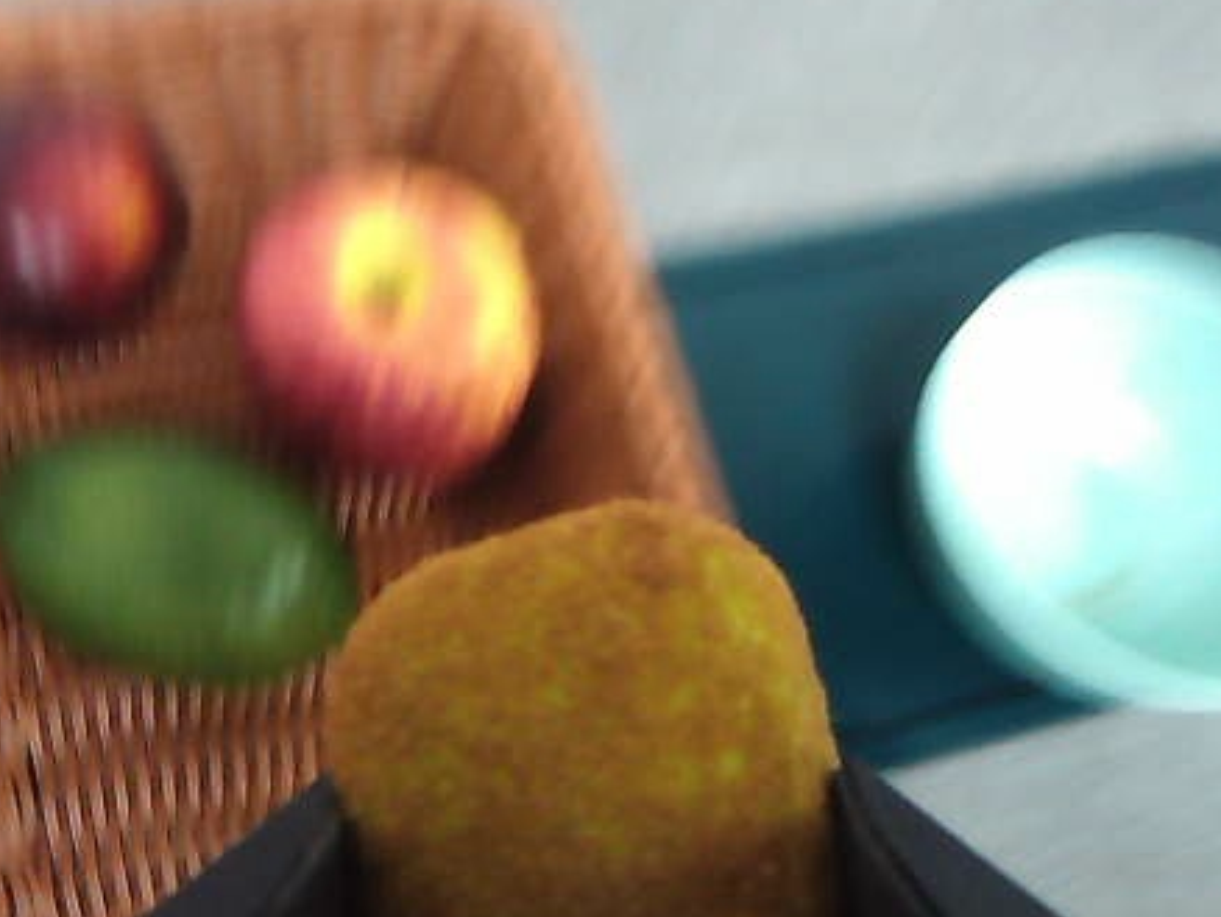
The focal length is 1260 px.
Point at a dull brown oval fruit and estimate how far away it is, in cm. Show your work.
Location: (586, 831)
Edges: (358, 835), (829, 831)
Span in the image = √((829 - 358)² + (835 - 831)²) = 471 px
True span ≈ 4.0 cm
Distance from the camera = focal length · true span / span in the image = 1260 · 4.0 / 471 = 10.7 cm
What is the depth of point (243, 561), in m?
0.270
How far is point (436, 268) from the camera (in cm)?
28.2
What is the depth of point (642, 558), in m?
0.112
